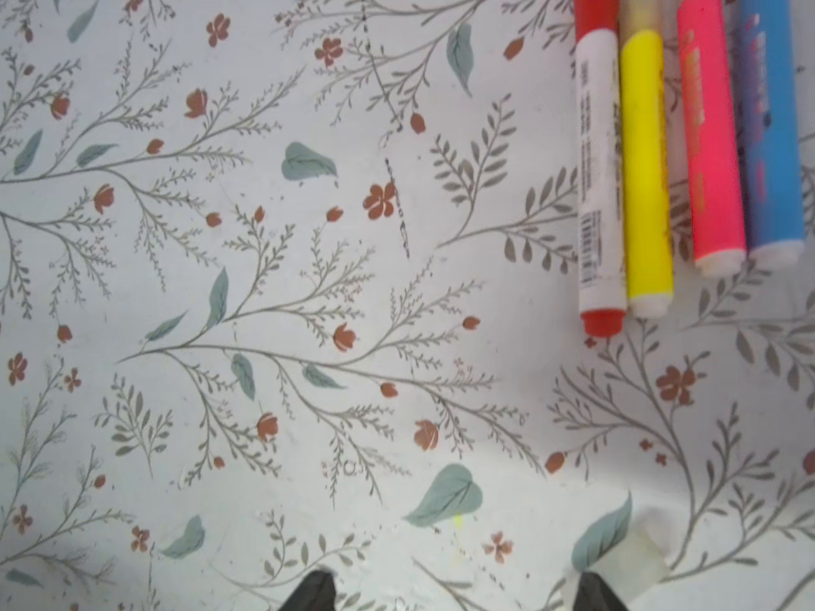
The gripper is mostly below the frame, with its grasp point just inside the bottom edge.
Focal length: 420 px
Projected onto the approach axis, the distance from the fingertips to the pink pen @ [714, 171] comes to 9.1 centimeters.
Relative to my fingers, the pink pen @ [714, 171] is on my right.
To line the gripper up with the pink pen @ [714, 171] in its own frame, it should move 9.0 centimeters right and 7.6 centimeters up.
